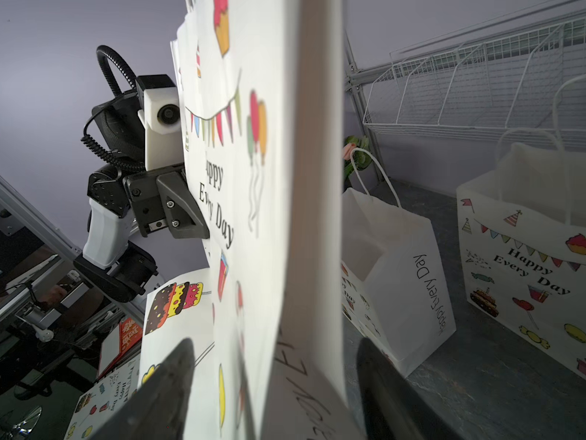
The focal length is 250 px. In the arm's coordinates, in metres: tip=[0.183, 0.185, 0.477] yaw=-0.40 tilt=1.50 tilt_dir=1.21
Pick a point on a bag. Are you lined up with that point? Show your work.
Bag: pixel (379, 228)
Spot straight below the gripper: (274, 354)
Gap right in the image ≈ 0.102 m
Gap up in the image ≈ 0.341 m
Image right, in the arm's axes = (cos(yaw), sin(yaw)) = (cos(-0.40), sin(-0.40)) = (0.921, -0.389)
Image up, in the arm's axes = (-sin(yaw), cos(yaw)) = (0.389, 0.921)
Move = gap right * image right + gap up * image up = 0.102 * (0.921, -0.389) + 0.341 * (0.389, 0.921) = (0.227, 0.274) m
Target = tip + move = (0.183, 0.185) + (0.227, 0.274) = (0.410, 0.459) m
Length of the move = sqrt(0.227^2 + 0.274^2) = 0.356 m
Lined up (within 0.02 m)? 0.356 >= 0.02, so no
